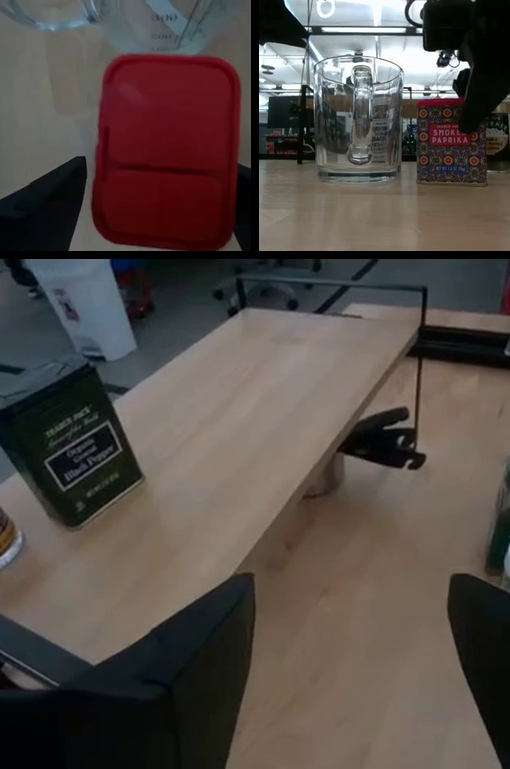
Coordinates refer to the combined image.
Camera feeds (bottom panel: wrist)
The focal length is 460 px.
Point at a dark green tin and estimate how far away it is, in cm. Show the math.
Location: (66, 438)
Opposite edges: (24, 374), (113, 502)
Size in the image = √((113 - 24)² + (502 - 374)²) = 156 px
Actual size ≈ 8.3 cm
Distance from the camera = focal length · actual size / size in the image = 460 · 8.3 / 156 = 24.5 cm
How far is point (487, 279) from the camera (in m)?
2.97
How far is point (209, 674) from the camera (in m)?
0.07
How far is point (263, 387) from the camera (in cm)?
37.1
